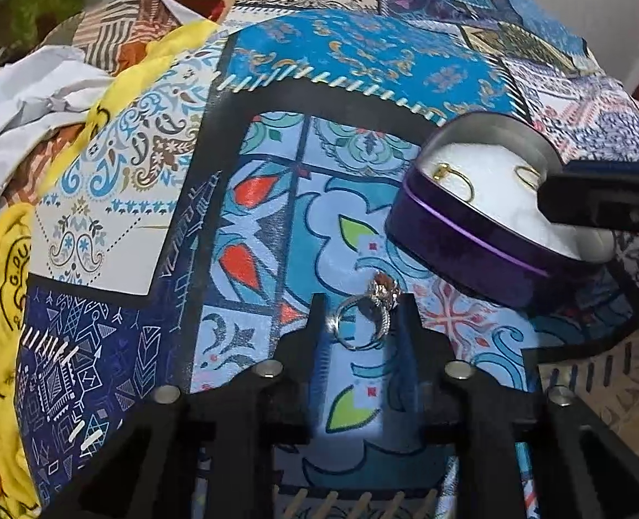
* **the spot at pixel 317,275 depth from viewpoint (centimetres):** 13
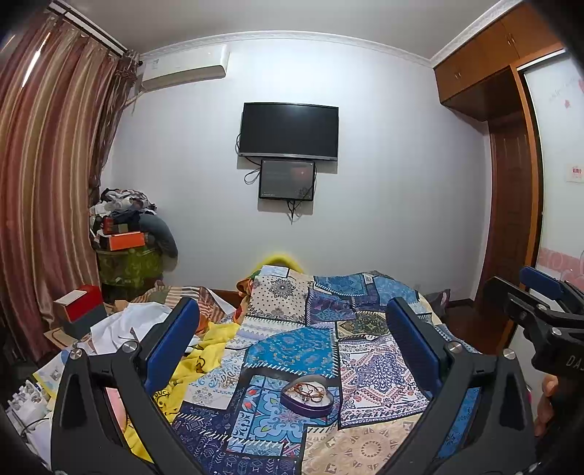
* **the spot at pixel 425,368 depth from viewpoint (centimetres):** 7
